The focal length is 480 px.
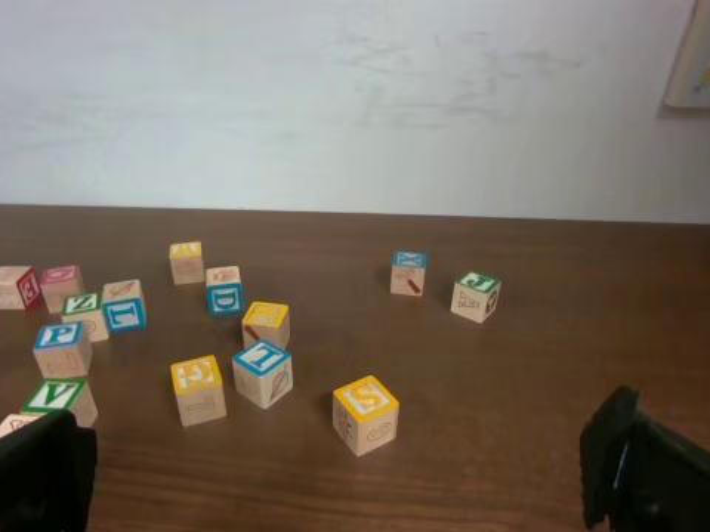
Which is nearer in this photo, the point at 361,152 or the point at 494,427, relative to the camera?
the point at 494,427

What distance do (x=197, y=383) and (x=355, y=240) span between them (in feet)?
1.006

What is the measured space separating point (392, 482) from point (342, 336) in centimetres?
14.5

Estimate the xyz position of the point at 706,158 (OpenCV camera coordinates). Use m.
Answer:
(0.424, -0.130, 0.613)

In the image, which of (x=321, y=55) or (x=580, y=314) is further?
(x=321, y=55)

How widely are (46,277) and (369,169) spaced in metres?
0.385

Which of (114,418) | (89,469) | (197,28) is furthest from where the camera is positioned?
(197,28)

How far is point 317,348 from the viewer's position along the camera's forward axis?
39.6 centimetres

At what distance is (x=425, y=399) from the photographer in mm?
349

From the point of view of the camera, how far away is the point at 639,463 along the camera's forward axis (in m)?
0.082

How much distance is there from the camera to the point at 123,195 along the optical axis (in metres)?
0.634

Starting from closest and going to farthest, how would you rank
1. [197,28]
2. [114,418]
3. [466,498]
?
[466,498] → [114,418] → [197,28]

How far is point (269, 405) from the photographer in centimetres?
33.5

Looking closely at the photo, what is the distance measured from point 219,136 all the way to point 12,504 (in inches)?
22.75

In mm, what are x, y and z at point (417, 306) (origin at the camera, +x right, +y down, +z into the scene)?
(58, 38, 456)

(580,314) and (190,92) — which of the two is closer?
(580,314)

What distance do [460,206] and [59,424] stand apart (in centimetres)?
60.4

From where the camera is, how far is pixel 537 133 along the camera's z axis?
1.958 feet

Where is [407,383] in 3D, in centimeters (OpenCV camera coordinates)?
(3.8, 8.8, 36.4)

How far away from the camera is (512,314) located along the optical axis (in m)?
0.450

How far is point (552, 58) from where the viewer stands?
1.823 ft

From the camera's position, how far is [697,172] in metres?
0.621

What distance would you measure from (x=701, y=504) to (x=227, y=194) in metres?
0.619
